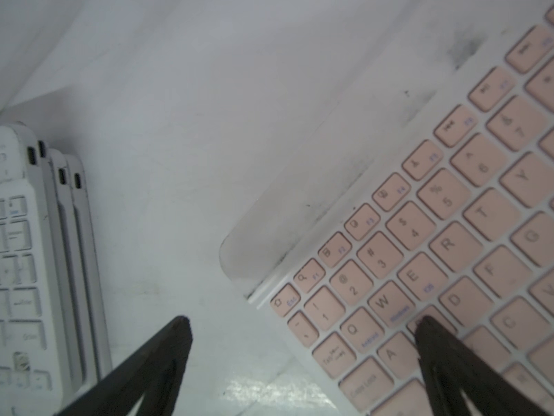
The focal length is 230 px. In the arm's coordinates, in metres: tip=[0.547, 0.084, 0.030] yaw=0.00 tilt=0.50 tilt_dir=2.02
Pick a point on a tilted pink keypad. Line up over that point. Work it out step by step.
Tilted pink keypad: pixel (481, 215)
Going straight down, the gripper lands at: (311, 313)
Offset right in the image ≈ 0.068 m
Offset up in the image ≈ 0.045 m
Image right, in the arm's axes = (cos(yaw), sin(yaw)) = (cos(0.00), sin(0.00)) = (1.000, 0.000)
Image up, in the arm's axes = (-sin(yaw), cos(yaw)) = (0.000, 1.000)
Move = offset right · image right + offset up · image up = 0.068 · (1.000, 0.000) + 0.045 · (0.000, 1.000) = (0.068, 0.045) m
Target = tip + move = (0.547, 0.084) + (0.068, 0.045) = (0.615, 0.129) m
Distance to move = √(0.068² + 0.045²) = 0.082 m
Lined up already (within 0.02 m)? 0.082 ≥ 0.02, so no
